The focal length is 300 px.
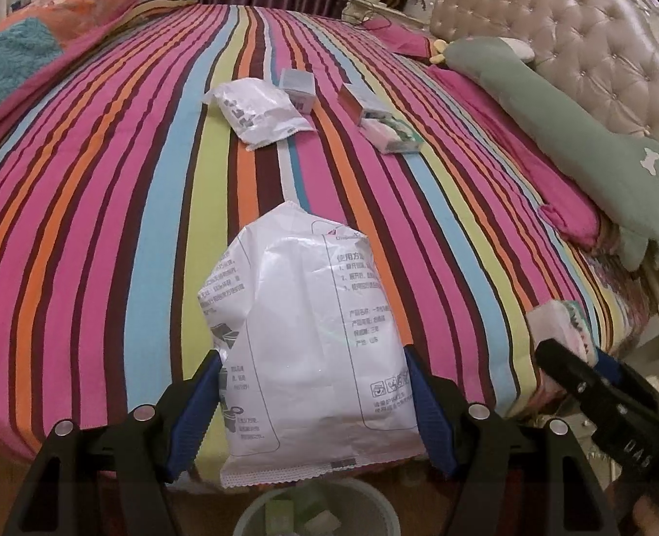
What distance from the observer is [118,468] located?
43 millimetres

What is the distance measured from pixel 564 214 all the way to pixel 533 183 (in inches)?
3.82

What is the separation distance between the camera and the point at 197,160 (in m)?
0.242

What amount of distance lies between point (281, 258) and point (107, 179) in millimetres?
221

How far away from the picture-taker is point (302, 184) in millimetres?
260

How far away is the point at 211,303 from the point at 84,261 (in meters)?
0.144

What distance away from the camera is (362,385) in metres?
0.089

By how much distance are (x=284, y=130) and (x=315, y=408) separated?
0.274 m

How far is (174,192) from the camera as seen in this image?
0.214 metres

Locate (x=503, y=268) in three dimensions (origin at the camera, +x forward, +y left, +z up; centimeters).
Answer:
(28.6, -18.9, 0.2)

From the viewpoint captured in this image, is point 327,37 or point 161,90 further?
point 327,37

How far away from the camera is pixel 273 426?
0.085m

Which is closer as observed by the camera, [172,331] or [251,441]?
[251,441]

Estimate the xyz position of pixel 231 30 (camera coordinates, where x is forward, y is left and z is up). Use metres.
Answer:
(0.547, 0.230, 0.603)

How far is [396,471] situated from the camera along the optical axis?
0.562 m

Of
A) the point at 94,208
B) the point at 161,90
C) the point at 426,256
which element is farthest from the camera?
the point at 161,90

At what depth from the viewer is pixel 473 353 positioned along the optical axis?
0.710ft

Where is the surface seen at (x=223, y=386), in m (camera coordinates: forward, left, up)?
(0.091, 0.036, -0.040)

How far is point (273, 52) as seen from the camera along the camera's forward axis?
1.547 feet

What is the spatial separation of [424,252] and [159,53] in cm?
56.0

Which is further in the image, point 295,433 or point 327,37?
point 327,37

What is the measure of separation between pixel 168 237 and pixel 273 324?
146mm

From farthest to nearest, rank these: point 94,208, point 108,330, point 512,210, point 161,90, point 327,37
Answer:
point 327,37, point 512,210, point 161,90, point 94,208, point 108,330
